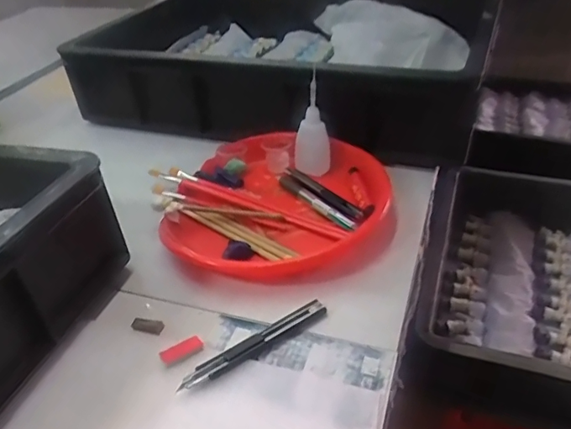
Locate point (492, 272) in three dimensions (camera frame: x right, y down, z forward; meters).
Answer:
(0.313, 0.088, 0.757)

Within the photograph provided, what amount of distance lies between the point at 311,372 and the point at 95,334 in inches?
7.72

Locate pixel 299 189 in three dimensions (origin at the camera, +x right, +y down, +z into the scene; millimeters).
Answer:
(16, -29, 577)

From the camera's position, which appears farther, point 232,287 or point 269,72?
point 269,72

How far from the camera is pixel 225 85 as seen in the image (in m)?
0.635

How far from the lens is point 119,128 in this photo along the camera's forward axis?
0.773 meters

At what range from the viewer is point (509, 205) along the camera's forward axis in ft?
2.847

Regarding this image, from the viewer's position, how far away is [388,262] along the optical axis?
1.613ft

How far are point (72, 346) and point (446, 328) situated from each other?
483 millimetres

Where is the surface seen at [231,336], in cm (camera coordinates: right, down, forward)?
(-4.7, 10.5, 43.1)

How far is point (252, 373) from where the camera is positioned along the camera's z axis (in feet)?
1.287

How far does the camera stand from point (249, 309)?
0.453 metres

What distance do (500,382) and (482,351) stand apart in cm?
4.1

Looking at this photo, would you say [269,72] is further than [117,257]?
Yes

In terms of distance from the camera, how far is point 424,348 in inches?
22.99

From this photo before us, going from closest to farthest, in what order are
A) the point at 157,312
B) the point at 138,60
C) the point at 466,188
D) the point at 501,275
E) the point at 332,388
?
the point at 332,388, the point at 157,312, the point at 138,60, the point at 501,275, the point at 466,188

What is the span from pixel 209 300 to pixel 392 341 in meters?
0.169

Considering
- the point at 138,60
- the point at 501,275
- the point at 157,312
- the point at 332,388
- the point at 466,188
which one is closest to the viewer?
the point at 332,388

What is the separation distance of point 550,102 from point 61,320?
142.5 centimetres

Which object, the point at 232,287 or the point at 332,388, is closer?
the point at 332,388

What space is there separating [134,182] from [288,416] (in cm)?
39.9

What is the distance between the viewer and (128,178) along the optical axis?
675 millimetres

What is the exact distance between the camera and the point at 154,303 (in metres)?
0.466
